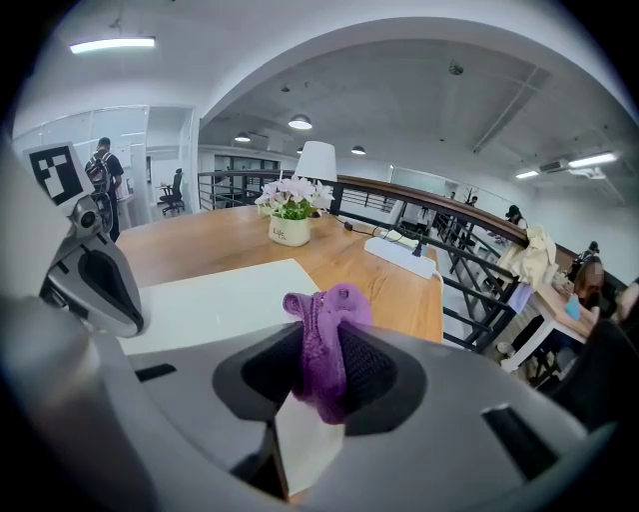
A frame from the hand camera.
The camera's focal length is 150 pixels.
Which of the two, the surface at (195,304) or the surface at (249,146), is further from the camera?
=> The surface at (249,146)
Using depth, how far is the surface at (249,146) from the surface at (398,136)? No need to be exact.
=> 216 inches
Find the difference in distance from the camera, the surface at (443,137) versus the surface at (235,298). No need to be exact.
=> 118 inches
